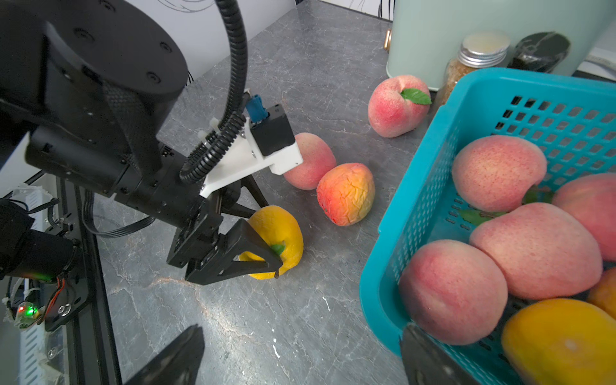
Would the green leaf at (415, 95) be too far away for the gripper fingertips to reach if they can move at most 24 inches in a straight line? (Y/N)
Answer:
N
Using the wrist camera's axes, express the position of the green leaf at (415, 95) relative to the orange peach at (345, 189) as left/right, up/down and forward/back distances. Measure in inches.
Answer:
3.8 right, then 4.4 up, then 1.4 forward
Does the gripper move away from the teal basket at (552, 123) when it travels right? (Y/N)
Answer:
N
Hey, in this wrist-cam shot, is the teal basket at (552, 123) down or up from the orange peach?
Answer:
up
